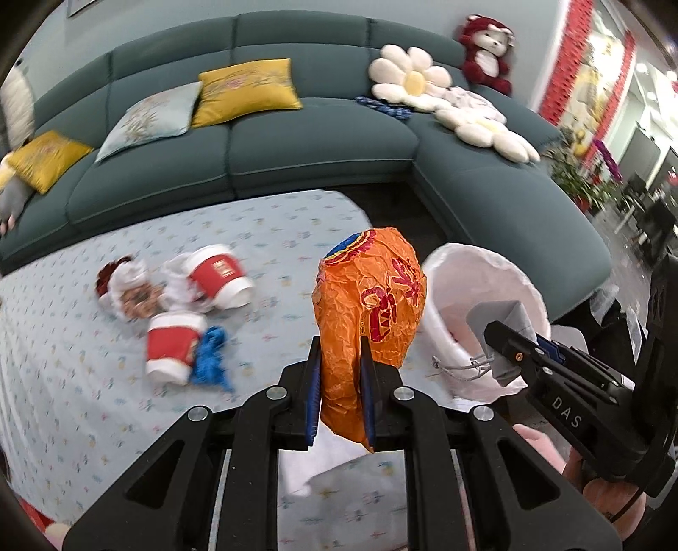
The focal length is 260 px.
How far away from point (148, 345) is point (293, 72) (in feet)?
4.219

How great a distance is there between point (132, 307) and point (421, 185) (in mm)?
951

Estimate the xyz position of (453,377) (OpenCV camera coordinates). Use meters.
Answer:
(0.145, 0.130, 0.292)

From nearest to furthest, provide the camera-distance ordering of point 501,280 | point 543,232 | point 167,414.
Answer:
point 167,414 → point 501,280 → point 543,232

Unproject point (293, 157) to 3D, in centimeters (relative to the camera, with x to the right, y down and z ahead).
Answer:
(-15.1, -38.5, 78.3)

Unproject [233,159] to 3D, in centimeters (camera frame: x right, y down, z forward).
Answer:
(-34.3, -37.3, 73.4)

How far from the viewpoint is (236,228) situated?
420 millimetres

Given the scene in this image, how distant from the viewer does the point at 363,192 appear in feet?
4.100

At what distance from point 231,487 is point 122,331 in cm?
38.5

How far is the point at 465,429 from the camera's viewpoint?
0.063 m

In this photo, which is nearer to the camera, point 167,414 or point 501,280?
point 167,414

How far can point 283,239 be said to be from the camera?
41.4cm

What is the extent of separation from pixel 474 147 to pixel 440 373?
2.937 feet

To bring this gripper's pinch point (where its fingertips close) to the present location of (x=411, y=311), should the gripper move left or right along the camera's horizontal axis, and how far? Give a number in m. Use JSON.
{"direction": "right", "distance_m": 0.039}

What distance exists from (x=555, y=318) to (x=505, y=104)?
138.0 cm

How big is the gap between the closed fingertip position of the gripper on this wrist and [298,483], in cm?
20.7

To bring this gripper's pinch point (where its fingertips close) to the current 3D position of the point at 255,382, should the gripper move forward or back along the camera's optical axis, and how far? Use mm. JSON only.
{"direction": "forward", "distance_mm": 146}

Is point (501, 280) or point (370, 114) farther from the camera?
point (370, 114)

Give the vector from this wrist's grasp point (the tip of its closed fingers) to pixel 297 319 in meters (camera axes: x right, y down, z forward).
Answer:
(-0.055, 0.023, 0.202)

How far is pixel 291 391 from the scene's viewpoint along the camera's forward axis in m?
0.079

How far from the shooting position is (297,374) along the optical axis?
88 mm

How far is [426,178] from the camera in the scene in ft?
2.824

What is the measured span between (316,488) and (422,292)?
0.236m

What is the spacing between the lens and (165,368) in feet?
0.750

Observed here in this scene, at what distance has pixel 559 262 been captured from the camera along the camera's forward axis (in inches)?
21.25

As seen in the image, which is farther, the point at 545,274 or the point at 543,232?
the point at 543,232

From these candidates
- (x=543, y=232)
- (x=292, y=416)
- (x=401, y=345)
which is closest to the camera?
(x=292, y=416)
